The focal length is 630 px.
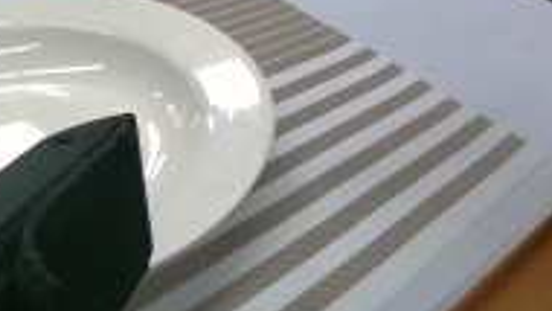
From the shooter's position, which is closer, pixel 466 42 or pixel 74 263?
pixel 74 263

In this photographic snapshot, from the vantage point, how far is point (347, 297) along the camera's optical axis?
0.259m

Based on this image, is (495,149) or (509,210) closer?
(509,210)

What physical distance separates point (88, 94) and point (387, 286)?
0.584 feet

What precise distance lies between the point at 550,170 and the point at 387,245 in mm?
121

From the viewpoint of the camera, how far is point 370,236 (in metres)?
0.286

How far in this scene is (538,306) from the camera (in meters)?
0.256

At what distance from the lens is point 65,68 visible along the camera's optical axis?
1.119 feet

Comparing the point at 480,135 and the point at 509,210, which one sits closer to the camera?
the point at 509,210

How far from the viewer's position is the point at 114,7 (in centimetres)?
35.4

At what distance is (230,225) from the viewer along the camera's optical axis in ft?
0.935

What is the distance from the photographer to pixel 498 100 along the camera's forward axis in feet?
1.266

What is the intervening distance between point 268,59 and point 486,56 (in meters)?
0.157

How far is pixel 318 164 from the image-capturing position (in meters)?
0.321

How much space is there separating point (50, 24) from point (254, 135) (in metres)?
0.137

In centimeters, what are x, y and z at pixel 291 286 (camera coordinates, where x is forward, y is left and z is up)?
(26.1, -0.8, -5.3)

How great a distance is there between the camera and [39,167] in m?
0.080

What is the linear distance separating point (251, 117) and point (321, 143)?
0.058m

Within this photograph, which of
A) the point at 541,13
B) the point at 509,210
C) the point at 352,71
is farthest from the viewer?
the point at 541,13

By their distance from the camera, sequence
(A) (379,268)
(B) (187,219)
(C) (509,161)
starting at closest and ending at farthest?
(B) (187,219), (A) (379,268), (C) (509,161)

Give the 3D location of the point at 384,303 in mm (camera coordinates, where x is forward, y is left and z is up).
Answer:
(258, -45, -61)

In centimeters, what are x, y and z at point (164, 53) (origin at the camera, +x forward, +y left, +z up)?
(33.4, 5.5, 5.2)
